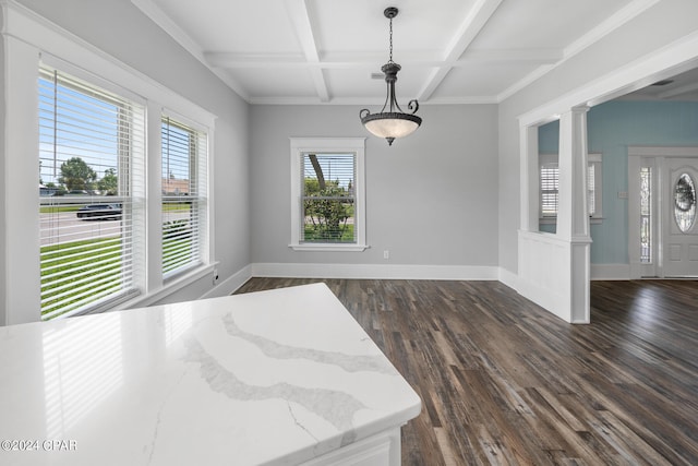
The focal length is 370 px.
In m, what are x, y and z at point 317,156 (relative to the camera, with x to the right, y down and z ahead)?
(-0.48, -1.19, 5.70)

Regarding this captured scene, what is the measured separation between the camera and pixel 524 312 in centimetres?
411

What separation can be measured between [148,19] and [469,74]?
3.51m

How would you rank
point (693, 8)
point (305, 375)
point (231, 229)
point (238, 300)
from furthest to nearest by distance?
point (231, 229) > point (693, 8) > point (238, 300) > point (305, 375)

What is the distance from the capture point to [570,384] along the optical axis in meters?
2.48

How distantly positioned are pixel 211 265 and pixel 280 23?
260cm

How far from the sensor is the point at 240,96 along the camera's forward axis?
5160 mm

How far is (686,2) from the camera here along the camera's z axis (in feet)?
8.26

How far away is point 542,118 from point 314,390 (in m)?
4.60

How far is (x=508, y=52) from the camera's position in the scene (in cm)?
390

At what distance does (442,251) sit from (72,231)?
15.4ft

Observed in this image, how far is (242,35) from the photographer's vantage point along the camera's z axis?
11.6 ft

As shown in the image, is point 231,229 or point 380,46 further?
point 231,229

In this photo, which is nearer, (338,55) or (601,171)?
(338,55)

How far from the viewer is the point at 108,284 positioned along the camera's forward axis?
2533 millimetres

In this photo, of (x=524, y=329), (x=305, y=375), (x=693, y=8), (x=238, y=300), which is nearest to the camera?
(x=305, y=375)

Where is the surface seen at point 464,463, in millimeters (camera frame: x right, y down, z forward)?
(548, 1097, 1742)

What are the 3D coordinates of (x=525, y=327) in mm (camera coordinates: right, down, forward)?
(1742, 938, 3615)

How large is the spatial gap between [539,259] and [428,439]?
3.25 m

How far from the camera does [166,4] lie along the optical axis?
9.71 ft

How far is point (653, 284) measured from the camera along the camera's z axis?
17.7ft

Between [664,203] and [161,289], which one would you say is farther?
[664,203]

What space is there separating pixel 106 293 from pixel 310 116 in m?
3.95
